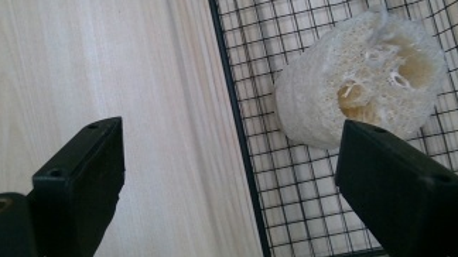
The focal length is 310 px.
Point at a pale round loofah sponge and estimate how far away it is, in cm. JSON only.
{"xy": [366, 78], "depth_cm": 13.7}
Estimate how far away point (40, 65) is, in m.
0.240
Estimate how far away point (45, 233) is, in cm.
6.5
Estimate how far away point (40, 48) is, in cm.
24.1
